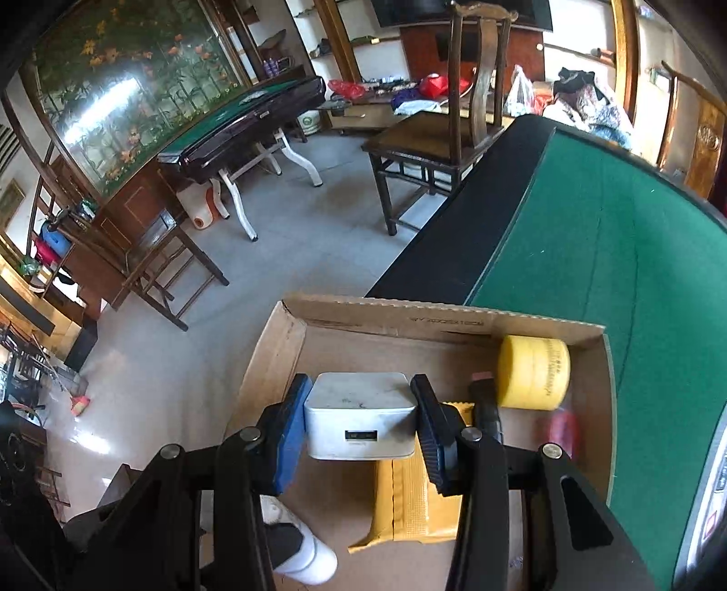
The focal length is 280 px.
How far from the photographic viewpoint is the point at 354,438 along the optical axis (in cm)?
9.9

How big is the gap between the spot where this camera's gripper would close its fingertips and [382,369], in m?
0.046

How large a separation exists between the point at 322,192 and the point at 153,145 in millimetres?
1717

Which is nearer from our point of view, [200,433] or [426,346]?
[426,346]

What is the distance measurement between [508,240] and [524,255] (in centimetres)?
2.1

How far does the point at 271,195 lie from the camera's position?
6.133 ft

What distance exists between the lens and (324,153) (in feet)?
6.647

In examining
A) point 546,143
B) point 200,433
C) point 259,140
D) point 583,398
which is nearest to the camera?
point 583,398

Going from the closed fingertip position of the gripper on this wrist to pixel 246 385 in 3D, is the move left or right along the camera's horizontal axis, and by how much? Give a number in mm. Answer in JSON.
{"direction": "left", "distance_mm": 67}

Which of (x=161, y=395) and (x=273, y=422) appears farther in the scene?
(x=161, y=395)

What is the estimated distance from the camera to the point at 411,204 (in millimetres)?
1342

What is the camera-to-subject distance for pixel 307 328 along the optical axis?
19.9 cm

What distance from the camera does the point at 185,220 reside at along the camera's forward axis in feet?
6.980

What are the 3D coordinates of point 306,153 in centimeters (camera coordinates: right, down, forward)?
(-47.2, -134.1, 213.2)

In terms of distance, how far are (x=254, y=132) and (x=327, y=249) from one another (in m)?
0.713

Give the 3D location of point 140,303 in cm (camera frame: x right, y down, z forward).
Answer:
(-170.3, -3.5, 168.0)

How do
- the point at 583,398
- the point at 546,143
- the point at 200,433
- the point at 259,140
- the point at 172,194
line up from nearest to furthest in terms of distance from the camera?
the point at 583,398 → the point at 546,143 → the point at 200,433 → the point at 259,140 → the point at 172,194

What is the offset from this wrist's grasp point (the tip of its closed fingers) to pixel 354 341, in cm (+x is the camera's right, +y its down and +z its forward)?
(-0.5, -1.5, 5.8)

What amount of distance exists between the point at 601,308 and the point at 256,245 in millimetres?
1676

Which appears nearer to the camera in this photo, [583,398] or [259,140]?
[583,398]

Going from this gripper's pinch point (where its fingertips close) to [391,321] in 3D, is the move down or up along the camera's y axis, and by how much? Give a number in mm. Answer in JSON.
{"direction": "up", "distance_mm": 29}

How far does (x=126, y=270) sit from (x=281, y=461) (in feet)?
5.152

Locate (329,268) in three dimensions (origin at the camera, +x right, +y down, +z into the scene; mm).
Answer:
(-149, -188, 1320)

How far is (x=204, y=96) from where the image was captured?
177.0cm

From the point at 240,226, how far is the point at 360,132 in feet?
4.320

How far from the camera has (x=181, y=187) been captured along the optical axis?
5.727 feet

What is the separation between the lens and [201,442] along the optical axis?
0.986 meters
